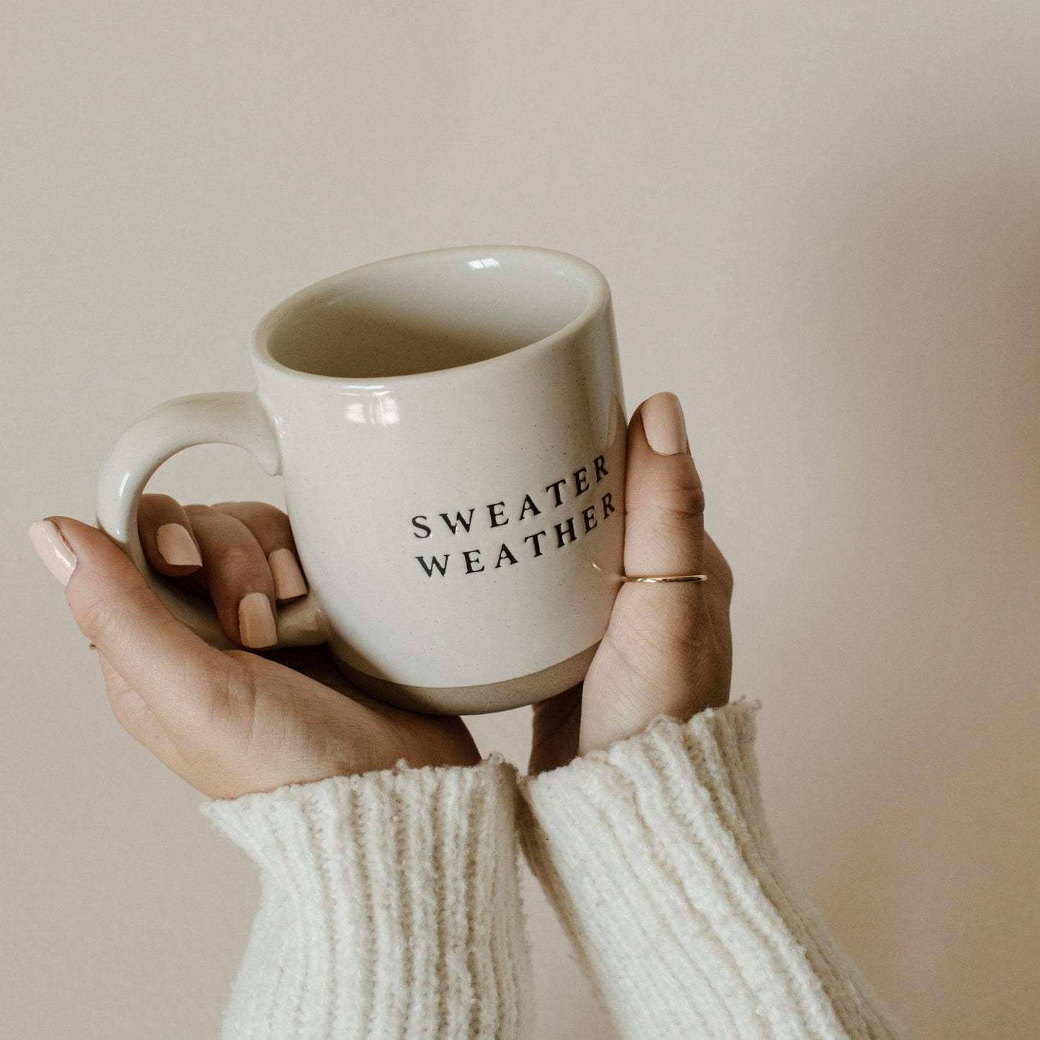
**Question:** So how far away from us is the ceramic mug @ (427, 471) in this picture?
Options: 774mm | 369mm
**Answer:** 369mm

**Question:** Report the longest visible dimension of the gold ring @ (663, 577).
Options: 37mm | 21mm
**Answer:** 21mm

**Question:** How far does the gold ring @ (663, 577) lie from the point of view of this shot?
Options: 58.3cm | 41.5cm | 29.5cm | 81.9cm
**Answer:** 41.5cm

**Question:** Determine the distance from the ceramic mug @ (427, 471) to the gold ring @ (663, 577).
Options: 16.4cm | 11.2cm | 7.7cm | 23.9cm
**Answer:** 7.7cm

